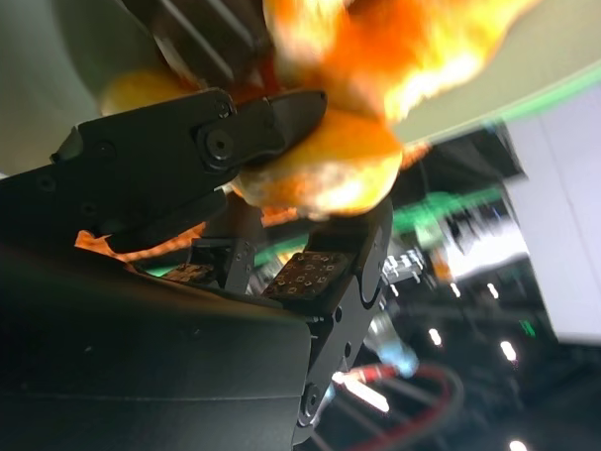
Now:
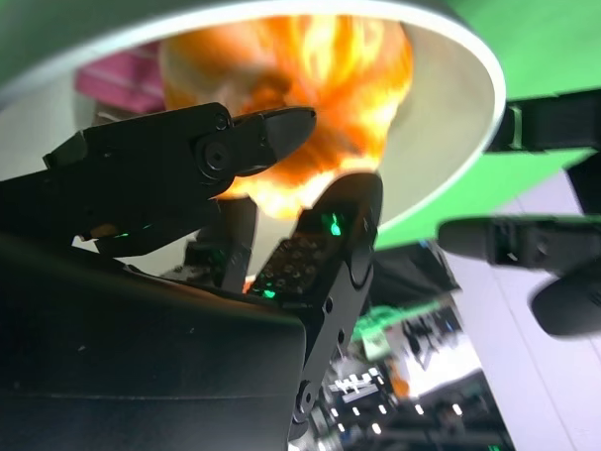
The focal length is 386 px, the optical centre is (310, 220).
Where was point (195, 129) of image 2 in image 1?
on the gripper
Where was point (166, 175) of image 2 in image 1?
on the gripper
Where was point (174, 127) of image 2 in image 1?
on the gripper
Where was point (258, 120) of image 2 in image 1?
on the gripper
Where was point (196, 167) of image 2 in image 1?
on the gripper
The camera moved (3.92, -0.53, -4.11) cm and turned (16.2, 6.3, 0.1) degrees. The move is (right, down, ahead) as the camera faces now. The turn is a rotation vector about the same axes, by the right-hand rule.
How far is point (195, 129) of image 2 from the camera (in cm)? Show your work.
In image 1: it moves with the camera, so can't triangulate
Depth ≈ 10.4 cm
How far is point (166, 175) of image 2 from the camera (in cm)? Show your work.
In image 1: it moves with the camera, so can't triangulate
Depth ≈ 10.0 cm
